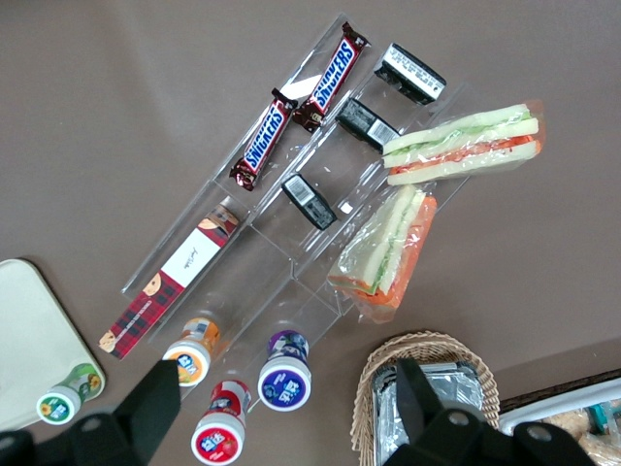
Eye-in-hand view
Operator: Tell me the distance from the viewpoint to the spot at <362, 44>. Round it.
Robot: 20 inches
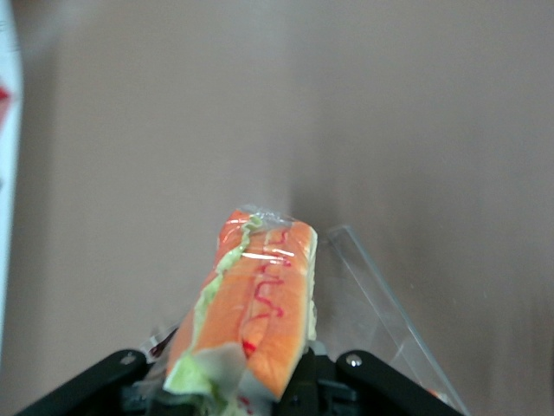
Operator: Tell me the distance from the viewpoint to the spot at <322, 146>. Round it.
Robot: 15 inches
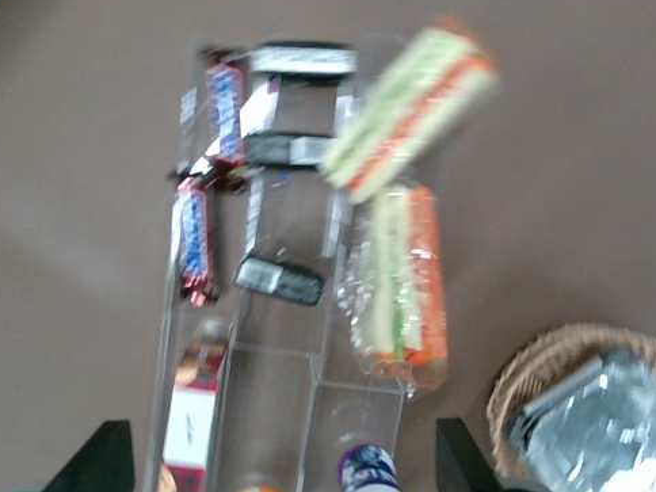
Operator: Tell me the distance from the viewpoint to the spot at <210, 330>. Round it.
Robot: 23 inches
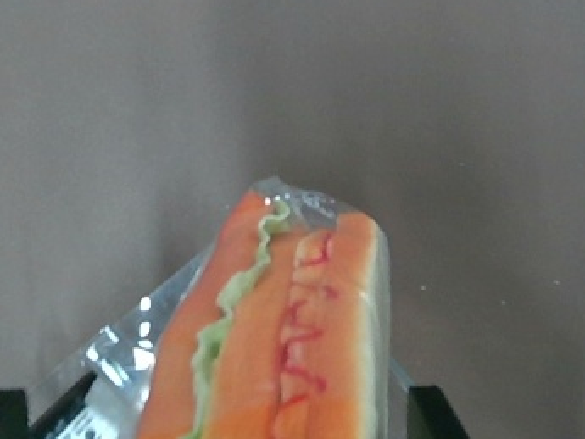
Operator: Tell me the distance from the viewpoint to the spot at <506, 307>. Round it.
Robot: 15 inches
